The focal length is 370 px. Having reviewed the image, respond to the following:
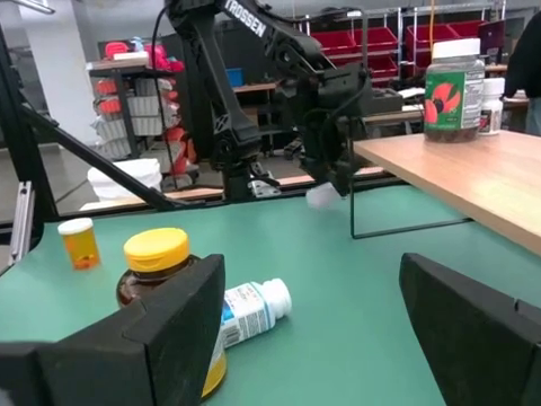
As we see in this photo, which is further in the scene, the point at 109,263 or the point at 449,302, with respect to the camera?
the point at 109,263

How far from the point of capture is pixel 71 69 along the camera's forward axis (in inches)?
178.79

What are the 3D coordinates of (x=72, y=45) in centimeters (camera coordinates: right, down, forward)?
(-241.7, -192.1, 446.9)

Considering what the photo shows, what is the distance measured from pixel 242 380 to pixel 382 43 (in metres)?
4.45

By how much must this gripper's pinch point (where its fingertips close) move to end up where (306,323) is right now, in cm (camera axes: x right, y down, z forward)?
(2.5, 10.5, 26.7)

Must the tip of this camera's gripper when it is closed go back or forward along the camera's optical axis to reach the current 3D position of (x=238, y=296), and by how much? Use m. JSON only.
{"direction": "forward", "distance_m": 0.255}

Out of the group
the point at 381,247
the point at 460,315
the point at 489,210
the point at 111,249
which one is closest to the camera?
the point at 460,315

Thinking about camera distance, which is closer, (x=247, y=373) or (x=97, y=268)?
(x=247, y=373)

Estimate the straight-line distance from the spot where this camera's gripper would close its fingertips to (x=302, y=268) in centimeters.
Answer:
37.5

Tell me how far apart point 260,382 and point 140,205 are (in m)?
0.51

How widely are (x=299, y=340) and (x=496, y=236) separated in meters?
0.34

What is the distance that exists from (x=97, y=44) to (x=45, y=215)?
4.68m

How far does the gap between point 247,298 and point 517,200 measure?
0.24 metres

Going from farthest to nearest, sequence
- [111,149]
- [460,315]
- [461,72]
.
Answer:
[111,149]
[461,72]
[460,315]

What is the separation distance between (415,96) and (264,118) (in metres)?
2.27

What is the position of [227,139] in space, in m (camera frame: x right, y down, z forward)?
(-0.079, -0.117, 0.671)

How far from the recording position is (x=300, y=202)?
0.70 meters

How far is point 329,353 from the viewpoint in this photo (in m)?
0.33

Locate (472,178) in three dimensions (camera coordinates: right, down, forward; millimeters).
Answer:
(173, -21, 308)

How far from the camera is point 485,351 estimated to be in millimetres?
68

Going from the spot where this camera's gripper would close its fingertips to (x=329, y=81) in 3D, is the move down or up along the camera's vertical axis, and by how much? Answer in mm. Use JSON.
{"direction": "up", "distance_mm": 196}

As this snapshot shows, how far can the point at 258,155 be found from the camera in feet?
2.39

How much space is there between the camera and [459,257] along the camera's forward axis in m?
0.47

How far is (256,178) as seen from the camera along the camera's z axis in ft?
2.40

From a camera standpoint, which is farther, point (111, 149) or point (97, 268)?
point (111, 149)

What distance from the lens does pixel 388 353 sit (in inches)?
12.85

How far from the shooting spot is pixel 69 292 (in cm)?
47.6
